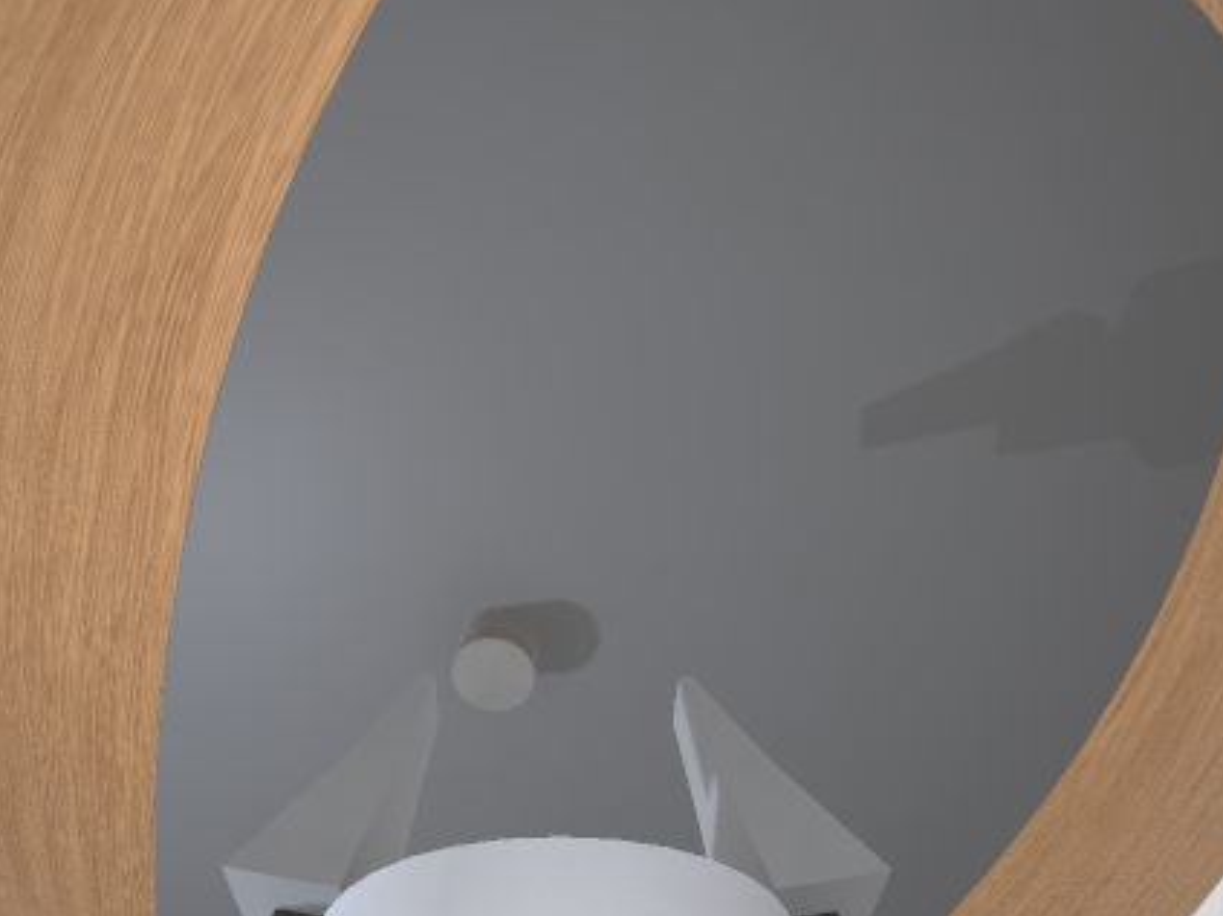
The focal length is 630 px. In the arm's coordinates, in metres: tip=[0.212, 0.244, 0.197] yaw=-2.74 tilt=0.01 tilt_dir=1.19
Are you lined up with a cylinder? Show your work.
Cylinder: pixel (495, 660)
Going straight down, the gripper lands at: (558, 525)
Offset right in the image ≈ -0.031 m
Offset up in the image ≈ -0.060 m
Image right, in the arm's axes = (cos(yaw), sin(yaw)) = (cos(-2.74), sin(-2.74)) = (-0.920, -0.391)
Image up, in the arm's axes = (-sin(yaw), cos(yaw)) = (0.391, -0.920)
Move = offset right × image right + offset up × image up = -0.031 × (-0.920, -0.391) + (-0.060) × (0.391, -0.920) = (0.005, 0.067) m
New position = tip + move = (0.212, 0.244) + (0.005, 0.067) = (0.217, 0.311) m
Length of the move = √(0.005² + 0.067²) = 0.067 m
Lined up (within 0.02 m)? 0.067 ≥ 0.02, so no
